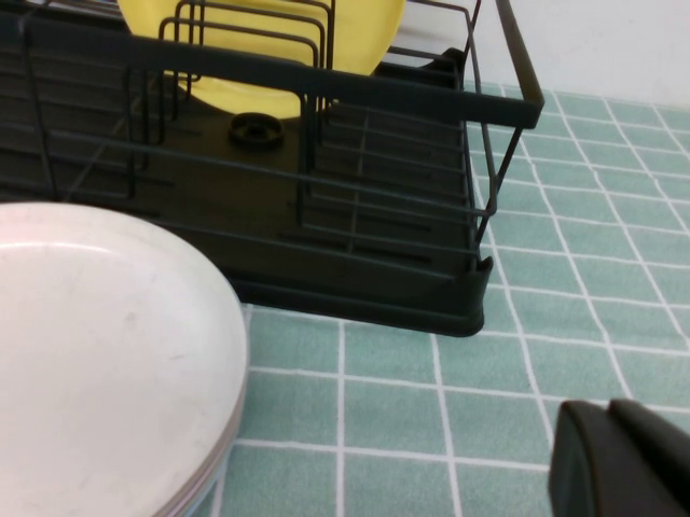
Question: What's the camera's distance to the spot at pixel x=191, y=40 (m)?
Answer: 0.446 m

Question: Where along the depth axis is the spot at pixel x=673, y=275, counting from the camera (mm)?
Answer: 416 mm

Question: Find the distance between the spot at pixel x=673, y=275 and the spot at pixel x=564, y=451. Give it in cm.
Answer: 35.5 cm

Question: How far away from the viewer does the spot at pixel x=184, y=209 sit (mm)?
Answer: 381 mm

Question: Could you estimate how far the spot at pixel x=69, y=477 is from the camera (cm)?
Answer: 23.6 cm

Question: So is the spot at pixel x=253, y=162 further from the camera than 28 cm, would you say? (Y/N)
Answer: Y

